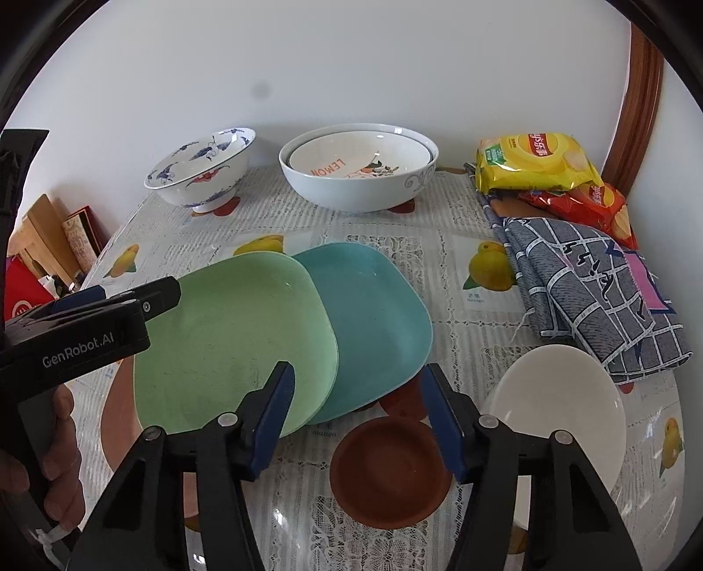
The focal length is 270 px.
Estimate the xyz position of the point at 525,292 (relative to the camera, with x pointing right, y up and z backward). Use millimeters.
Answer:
(165, 7, -229)

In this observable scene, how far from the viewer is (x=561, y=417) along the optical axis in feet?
0.468

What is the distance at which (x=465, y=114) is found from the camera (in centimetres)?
34.1

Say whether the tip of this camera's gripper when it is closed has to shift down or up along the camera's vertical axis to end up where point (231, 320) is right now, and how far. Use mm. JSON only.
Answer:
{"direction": "up", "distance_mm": 20}

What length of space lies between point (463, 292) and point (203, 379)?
9.23 inches

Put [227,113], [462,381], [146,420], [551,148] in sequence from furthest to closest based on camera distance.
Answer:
1. [227,113]
2. [551,148]
3. [462,381]
4. [146,420]

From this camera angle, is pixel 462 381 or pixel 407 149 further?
pixel 407 149

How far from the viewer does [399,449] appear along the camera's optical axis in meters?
0.150

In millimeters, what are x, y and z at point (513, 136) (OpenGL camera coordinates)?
(228, 238, -293)

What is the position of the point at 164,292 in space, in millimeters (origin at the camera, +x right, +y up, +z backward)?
(-109, 4, -125)

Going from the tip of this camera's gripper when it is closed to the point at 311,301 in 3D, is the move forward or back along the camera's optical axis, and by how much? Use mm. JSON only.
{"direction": "forward", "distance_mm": 45}

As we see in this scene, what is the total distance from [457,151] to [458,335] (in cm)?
34.7

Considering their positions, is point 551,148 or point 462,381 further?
point 551,148

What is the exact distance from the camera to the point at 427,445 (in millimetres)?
144

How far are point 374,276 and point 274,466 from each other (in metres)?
0.176

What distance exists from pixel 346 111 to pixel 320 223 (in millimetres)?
218

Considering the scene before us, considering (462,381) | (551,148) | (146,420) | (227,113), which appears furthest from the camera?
(227,113)

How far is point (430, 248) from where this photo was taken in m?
0.276

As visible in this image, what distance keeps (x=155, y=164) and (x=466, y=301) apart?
2.024 ft

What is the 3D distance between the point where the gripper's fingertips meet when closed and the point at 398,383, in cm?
4.9

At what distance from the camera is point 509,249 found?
26.1 centimetres

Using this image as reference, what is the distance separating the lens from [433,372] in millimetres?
102

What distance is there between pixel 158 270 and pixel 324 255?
0.738ft

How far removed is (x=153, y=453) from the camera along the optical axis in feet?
0.171

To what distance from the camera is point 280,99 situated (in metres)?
0.336

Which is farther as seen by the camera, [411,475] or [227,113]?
[227,113]

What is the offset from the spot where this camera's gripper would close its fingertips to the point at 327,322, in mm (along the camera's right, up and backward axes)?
(-19, 23, -29)
